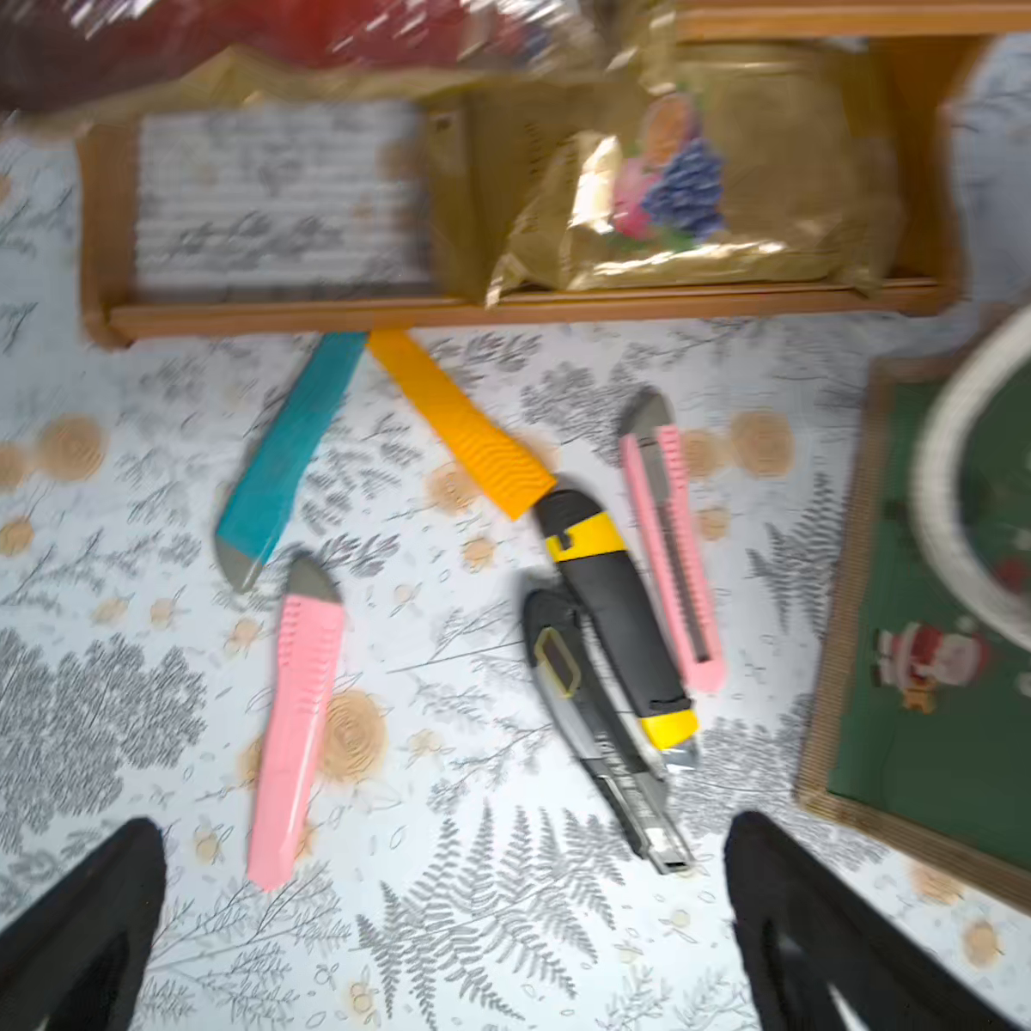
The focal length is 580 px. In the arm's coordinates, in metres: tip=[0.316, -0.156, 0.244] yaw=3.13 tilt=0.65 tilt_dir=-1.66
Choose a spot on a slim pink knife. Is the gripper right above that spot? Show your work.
Slim pink knife: pixel (311, 617)
Going straight down, the gripper lands at: (414, 686)
Offset right in the image ≈ -0.055 m
Offset up in the image ≈ 0.036 m
Image right, in the arm's axes = (cos(yaw), sin(yaw)) = (cos(3.13), sin(3.13)) = (-1.000, 0.012)
Image up, in the arm's axes = (-sin(yaw), cos(yaw)) = (-0.012, -1.000)
Move = offset right × image right + offset up × image up = -0.055 × (-1.000, 0.012) + 0.036 × (-0.012, -1.000) = (0.055, -0.037) m
Goal = tip + move = (0.316, -0.156) + (0.055, -0.037) = (0.371, -0.193) m
Distance to move = √(0.055² + (-0.037)²) = 0.066 m
Lined up (within 0.02 m)? 0.066 ≥ 0.02, so no
